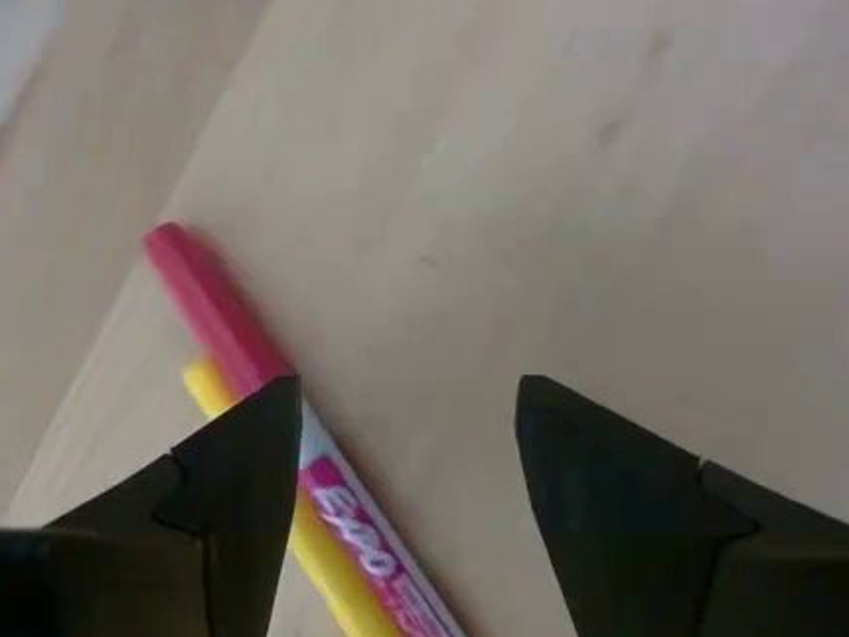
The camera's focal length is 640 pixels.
How far away along the pointing direction is the yellow marker at pixel [330, 568] from the gripper fingertips?
=> About 6 millimeters
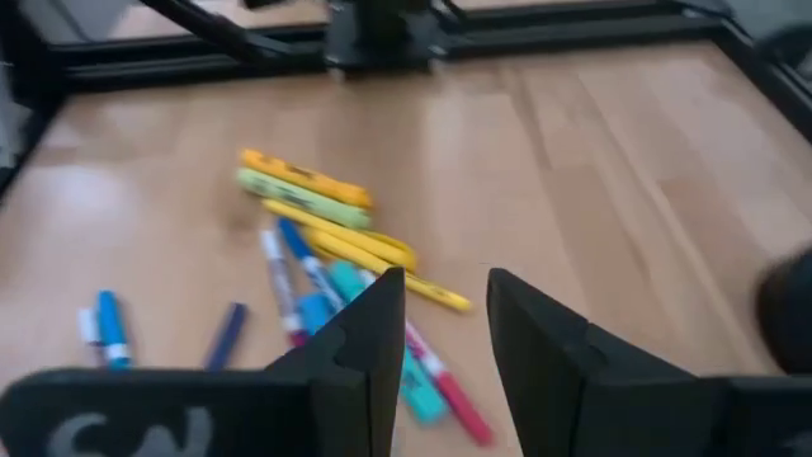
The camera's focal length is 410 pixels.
How far away along the pointing direction is the markers at pixel [336, 248] from the gripper fingertips?
=> About 195 millimeters
